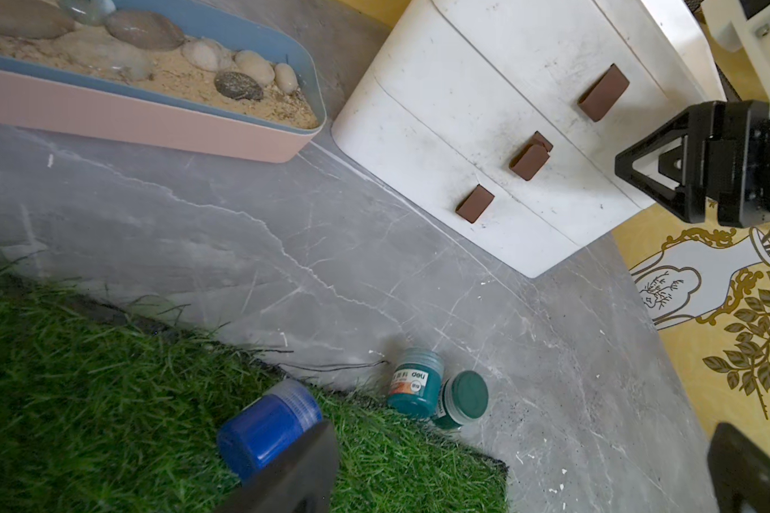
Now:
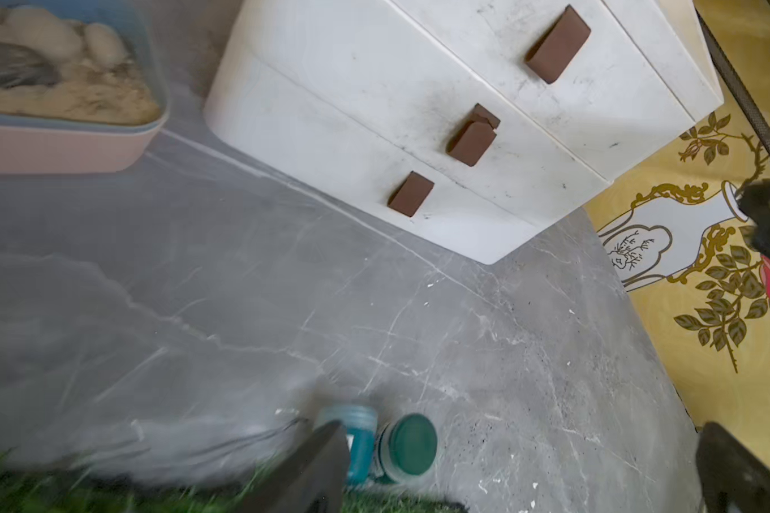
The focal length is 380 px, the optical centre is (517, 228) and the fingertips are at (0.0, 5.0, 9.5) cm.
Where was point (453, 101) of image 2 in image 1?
[518, 128]
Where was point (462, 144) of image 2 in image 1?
[522, 162]
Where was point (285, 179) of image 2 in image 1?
[382, 184]
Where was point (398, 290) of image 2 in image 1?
[458, 282]
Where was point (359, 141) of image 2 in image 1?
[442, 157]
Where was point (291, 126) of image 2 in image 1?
[395, 141]
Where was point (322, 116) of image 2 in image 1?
[419, 135]
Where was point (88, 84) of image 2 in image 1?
[277, 101]
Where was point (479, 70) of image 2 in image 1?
[541, 109]
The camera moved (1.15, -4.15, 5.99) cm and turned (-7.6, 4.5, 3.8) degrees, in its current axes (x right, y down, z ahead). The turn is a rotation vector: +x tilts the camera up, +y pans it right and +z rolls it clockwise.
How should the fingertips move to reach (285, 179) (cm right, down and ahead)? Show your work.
Same point in image 1: (382, 184)
Lens distortion: small
Without the rotation = (382, 184) rotated by (7.6, -4.5, -3.8) degrees = (339, 140)
Parallax in x = 339 − 285 = 54 px
Pixels from centre = 339 − 517 = -178 px
Depth = (focal length × move right − pixels from centre × move ahead) ÷ parallax = (380 × 1.15 − (-178) × 5.99) ÷ 54 = (437 − (-1066.22)) ÷ 54 = 1503.22 ÷ 54 = 27.8 cm
Right of the camera ≈ -17.0 cm
Down from the camera ≈ -3.4 cm
Offset = (right, down, depth) − fingertips = (-17.0, -3.4, 27.8) − (0.0, 5.0, 9.5) = (-17.0, -8.4, 18.3) cm
Would closing now pinch that exact spot? no
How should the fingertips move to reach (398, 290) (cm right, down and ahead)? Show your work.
Same point in image 1: (458, 282)
Lens distortion: small
Without the rotation = (458, 282) rotated by (7.6, -4.5, -3.8) degrees = (430, 236)
Parallax in y = 236 − 290 = -54 px
Pixels from centre = 236 − 228 = 8 px
Depth = (focal length × move down − pixels from centre × move ahead) ÷ parallax = (380 × (-4.15) − 8 × 5.99) ÷ (-54) = (-1577 − 47.92) ÷ (-54) = -1624.92 ÷ (-54) = 30.1 cm
Right of the camera ≈ -9.5 cm
Down from the camera ≈ 4.6 cm
Offset = (right, down, depth) − fingertips = (-9.5, 4.6, 30.1) − (0.0, 5.0, 9.5) = (-9.5, -0.4, 20.6) cm
Would closing now pinch that exact spot? no
